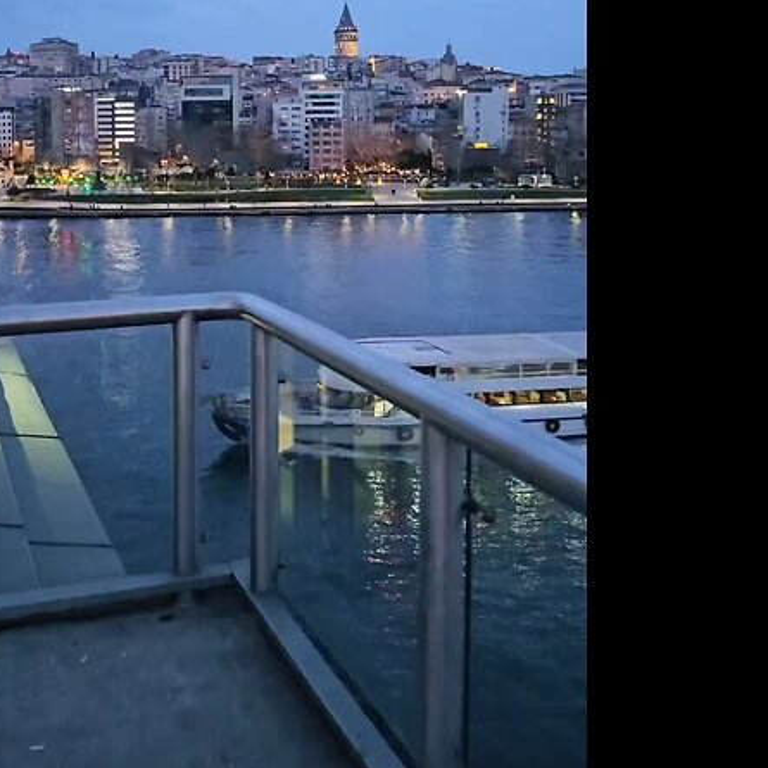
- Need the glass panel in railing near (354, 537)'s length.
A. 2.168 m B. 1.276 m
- B.
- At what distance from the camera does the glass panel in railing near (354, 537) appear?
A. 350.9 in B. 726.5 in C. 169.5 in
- C.
